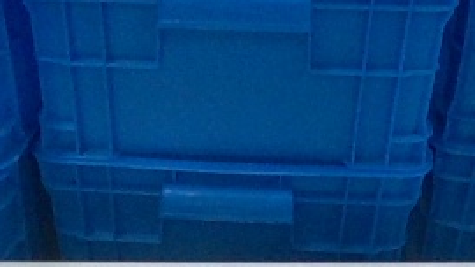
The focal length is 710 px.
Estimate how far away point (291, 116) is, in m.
0.525
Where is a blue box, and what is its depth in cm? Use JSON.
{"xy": [268, 57], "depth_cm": 50.0}
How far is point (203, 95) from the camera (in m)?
0.520
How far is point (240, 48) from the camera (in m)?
0.497
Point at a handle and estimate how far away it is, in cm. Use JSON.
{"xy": [236, 11], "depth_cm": 46.9}
